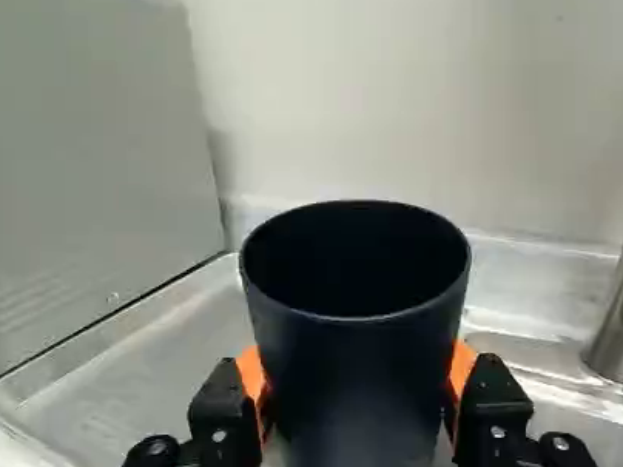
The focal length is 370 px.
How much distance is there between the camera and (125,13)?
391mm

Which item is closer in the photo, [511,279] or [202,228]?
[511,279]

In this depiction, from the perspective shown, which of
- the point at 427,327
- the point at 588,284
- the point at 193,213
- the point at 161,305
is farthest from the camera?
the point at 193,213

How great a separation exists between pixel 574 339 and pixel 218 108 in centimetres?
52.8

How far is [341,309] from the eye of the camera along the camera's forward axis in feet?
0.498

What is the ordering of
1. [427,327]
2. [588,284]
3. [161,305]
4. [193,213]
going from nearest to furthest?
[427,327] < [588,284] < [161,305] < [193,213]

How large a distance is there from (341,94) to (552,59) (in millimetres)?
222

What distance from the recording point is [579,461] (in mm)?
95

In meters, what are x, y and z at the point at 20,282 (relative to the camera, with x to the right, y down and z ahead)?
(-0.245, 0.043, 0.336)

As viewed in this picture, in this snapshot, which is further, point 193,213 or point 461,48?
point 193,213

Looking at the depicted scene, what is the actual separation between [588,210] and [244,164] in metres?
0.432

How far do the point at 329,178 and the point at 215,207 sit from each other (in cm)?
16.0

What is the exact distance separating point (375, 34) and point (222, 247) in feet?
1.087

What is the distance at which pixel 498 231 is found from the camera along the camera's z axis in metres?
0.405

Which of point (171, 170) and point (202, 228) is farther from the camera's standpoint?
point (202, 228)

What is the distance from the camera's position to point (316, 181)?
502mm

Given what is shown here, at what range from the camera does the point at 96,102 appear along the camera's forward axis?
37.6 centimetres

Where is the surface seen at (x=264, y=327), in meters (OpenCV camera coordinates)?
(-0.012, 0.025, 0.098)

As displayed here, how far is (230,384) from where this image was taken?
127mm

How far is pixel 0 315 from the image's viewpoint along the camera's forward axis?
0.325 metres

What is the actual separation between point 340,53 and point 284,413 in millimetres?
422

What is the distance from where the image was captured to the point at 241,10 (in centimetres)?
48.5

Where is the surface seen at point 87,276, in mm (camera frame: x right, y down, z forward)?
(-218, 44, 385)
